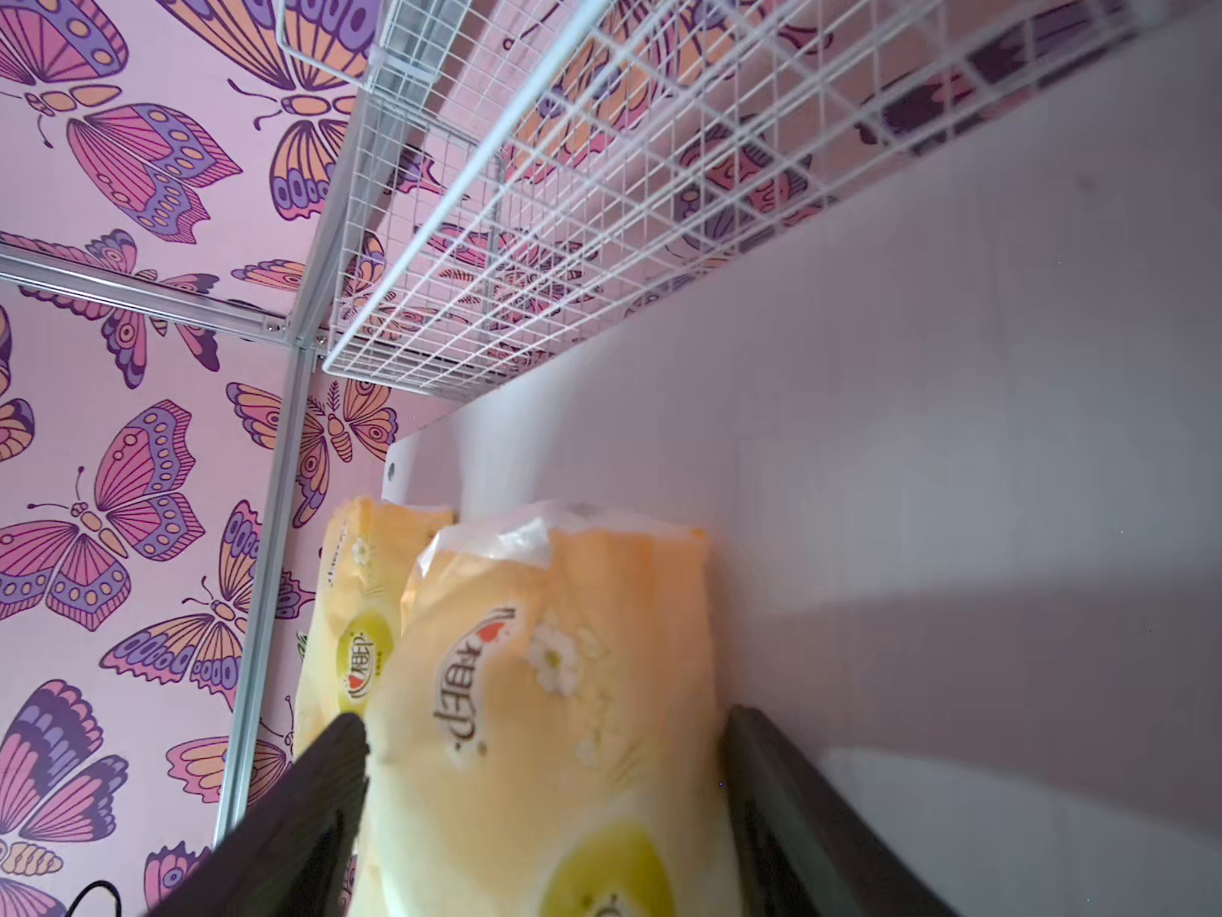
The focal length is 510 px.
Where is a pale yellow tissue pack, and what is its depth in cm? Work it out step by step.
Location: (379, 536)
Edges: (294, 731), (397, 505)
Size in pixels = √((397 − 294)² + (731 − 505)²) = 248 px
True size ≈ 10.0 cm
Distance = focal length × true size / size in pixels = 510 × 10.0 / 248 = 20.6 cm
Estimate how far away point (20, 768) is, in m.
0.574
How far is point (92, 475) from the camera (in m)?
0.624
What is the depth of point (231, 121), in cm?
37.7
